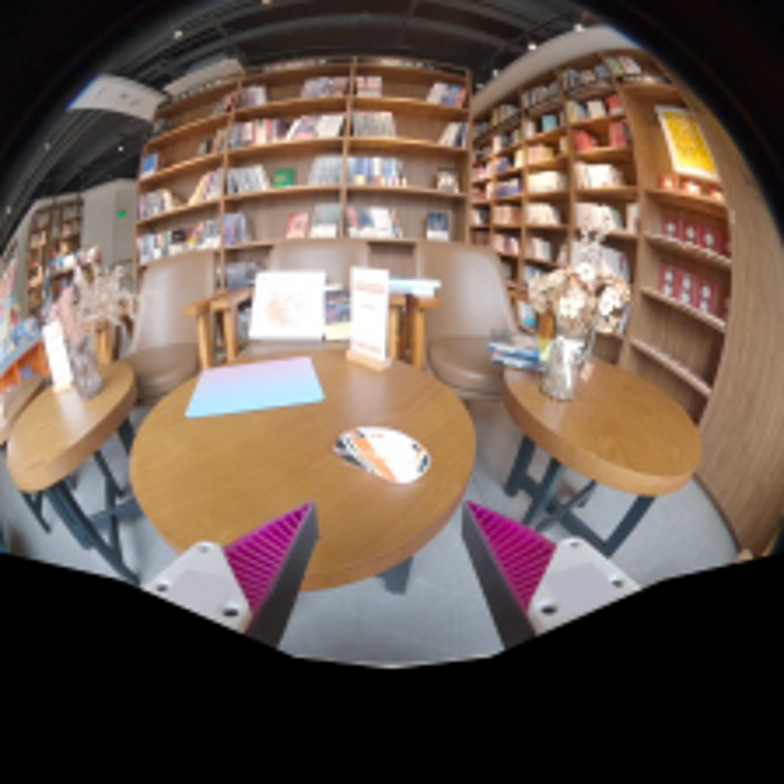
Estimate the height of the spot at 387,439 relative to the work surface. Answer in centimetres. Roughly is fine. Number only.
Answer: 3
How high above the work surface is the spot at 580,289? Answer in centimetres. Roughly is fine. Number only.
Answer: 24
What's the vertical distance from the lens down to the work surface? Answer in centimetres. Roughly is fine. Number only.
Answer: 27
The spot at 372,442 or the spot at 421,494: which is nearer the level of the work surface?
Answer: spot at 421,494
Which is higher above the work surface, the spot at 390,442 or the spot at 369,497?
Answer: spot at 390,442
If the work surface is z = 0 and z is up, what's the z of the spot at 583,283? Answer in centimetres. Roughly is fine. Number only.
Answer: 25
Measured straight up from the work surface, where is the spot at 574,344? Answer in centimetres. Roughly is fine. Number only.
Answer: 12
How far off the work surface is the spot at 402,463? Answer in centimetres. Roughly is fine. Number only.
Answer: 2
